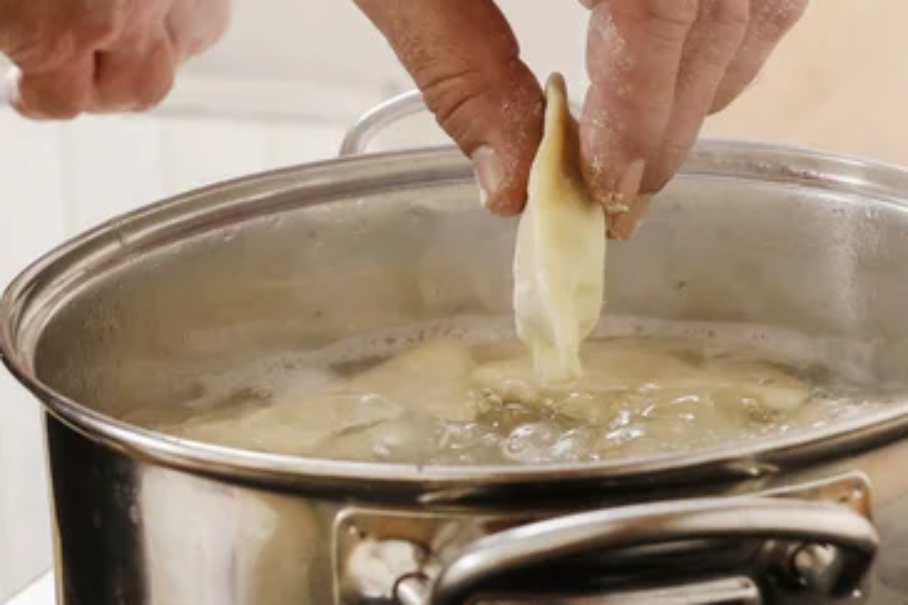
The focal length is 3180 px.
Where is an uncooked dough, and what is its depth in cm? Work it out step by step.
Position in the image: (558, 250)
Endpoints: (555, 382), (560, 75)
Span in pixels = √((560 − 555)² + (382 − 75)²) = 307 px
Real span ≈ 7.2 cm
Depth = focal length × real span / span in pixels = 3180 × 7.2 / 307 = 74.6 cm
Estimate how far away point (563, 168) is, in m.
0.74
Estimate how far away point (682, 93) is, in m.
0.74
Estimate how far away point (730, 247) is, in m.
0.82
